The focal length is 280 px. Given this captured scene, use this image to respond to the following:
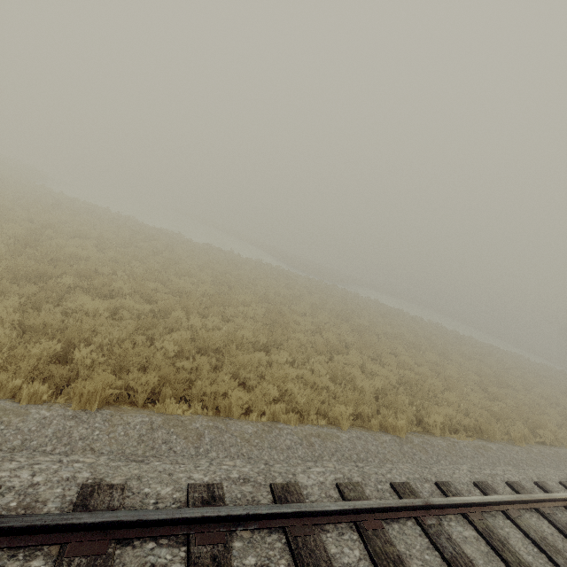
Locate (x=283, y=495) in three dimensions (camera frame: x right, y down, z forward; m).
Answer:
(-0.01, 2.73, 3.64)

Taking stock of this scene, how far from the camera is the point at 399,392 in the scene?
9.40 meters

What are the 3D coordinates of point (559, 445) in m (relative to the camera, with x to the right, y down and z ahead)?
(10.09, 5.91, 10.37)

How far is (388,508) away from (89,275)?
10.6 metres

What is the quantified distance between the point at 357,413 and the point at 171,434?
14.6ft

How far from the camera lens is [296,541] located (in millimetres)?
3146

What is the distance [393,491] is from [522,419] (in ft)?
32.7

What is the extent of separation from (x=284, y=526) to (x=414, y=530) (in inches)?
79.5

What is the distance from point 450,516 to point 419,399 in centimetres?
522

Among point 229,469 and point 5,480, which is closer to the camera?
point 5,480

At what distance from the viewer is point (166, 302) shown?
29.6 ft

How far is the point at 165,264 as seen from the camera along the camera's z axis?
13859mm

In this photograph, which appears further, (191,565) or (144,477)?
(144,477)

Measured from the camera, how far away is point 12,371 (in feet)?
14.9

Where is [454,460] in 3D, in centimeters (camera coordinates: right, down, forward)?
(378, 392, 629)

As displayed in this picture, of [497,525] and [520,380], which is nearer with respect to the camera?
[497,525]

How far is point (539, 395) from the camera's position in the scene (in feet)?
53.2

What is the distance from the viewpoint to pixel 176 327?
27.1 feet

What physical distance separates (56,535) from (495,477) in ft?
24.7

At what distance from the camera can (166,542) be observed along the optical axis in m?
2.75

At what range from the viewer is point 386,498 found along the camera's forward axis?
4.31 meters

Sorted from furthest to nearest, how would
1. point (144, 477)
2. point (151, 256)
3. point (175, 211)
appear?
point (175, 211) → point (151, 256) → point (144, 477)

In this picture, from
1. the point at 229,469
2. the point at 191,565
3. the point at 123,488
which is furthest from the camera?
the point at 229,469
